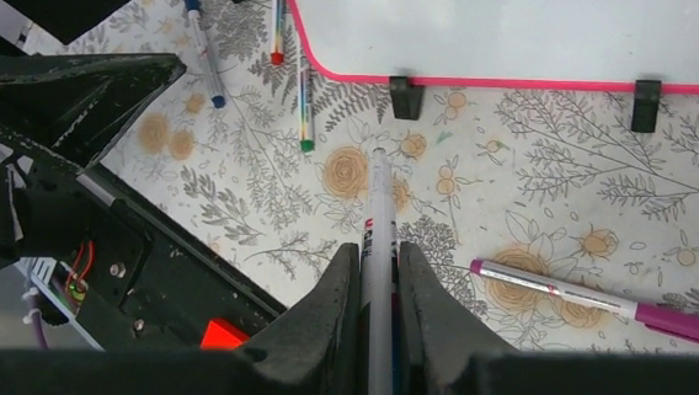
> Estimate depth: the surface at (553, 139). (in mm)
Looks like 333 millimeters.
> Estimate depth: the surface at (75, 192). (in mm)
Looks like 537 millimeters.
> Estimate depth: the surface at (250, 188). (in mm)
Looks like 447 millimeters.
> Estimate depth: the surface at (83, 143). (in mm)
Looks like 298 millimeters.
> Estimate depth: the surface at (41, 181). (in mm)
Looks like 570 millimeters.
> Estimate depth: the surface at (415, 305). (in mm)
Looks like 98 millimeters.
